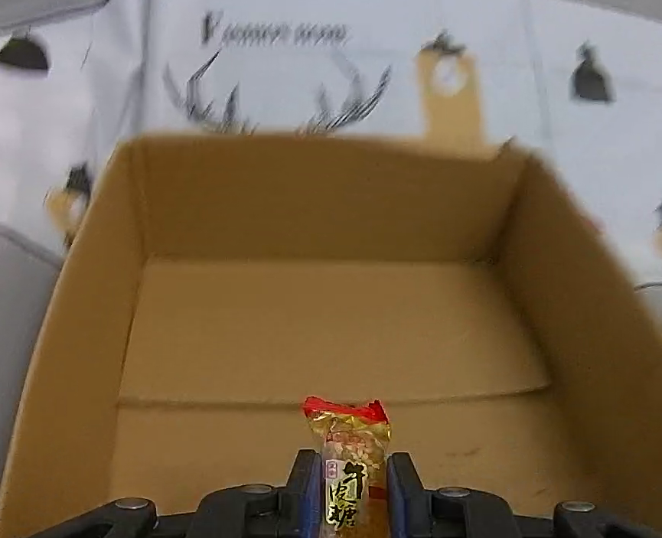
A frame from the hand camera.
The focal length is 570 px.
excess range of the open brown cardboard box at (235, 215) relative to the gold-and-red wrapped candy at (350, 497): 9.8 inches
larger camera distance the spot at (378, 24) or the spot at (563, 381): The spot at (378, 24)
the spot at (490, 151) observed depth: 14.9 inches
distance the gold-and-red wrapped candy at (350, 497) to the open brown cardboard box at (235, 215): 10.8 inches
